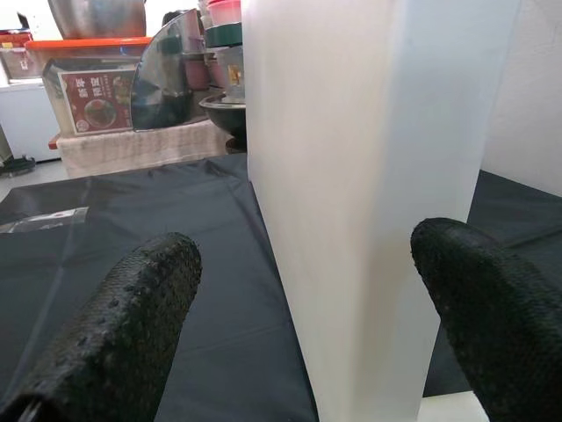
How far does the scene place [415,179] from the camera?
0.356 ft

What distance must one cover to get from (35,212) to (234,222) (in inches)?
13.04

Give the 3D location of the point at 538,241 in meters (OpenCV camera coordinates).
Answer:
(0.301, 0.036, 0.424)

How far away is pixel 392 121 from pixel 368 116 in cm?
1.0

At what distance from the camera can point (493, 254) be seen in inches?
2.90

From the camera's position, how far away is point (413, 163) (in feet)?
0.35

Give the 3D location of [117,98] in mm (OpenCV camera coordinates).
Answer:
(-509, -342, 1086)

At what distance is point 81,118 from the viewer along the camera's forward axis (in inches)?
42.20

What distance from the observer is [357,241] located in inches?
4.97

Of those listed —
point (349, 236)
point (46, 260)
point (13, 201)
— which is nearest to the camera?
point (349, 236)

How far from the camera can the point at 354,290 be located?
135 mm

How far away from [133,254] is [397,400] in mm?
136

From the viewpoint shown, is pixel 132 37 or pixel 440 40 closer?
pixel 440 40

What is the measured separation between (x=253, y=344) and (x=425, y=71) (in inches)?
10.31

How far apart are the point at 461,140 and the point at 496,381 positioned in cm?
6.5

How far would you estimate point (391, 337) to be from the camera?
0.14 m

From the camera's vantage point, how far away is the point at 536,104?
552mm

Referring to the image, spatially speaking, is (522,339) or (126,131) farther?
(126,131)

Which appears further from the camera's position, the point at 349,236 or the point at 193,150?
the point at 193,150

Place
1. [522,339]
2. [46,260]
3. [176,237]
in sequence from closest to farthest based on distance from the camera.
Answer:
[522,339] → [176,237] → [46,260]

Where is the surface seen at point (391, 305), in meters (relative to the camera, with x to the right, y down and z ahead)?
(0.039, 0.034, 0.130)

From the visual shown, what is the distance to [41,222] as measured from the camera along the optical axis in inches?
20.94
